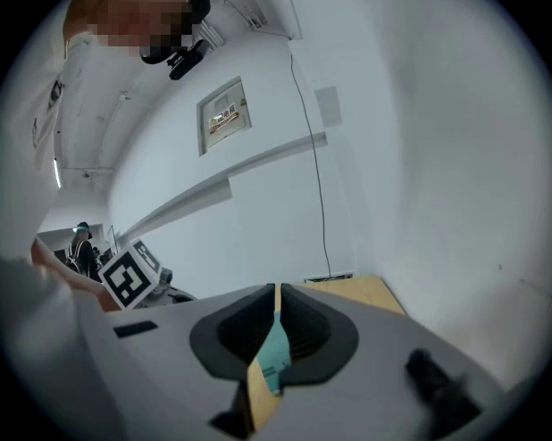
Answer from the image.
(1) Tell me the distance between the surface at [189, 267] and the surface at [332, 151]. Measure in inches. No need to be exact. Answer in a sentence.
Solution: I get 67 inches.
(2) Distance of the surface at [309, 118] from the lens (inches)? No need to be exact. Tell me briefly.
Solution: Approximately 25 inches.
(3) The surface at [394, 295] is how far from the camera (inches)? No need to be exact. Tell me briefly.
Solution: Depth: 15 inches.
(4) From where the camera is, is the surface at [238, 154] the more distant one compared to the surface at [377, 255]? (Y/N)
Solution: Y
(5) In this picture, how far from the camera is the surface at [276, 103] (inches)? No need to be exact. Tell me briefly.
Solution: Looks like 26 inches.
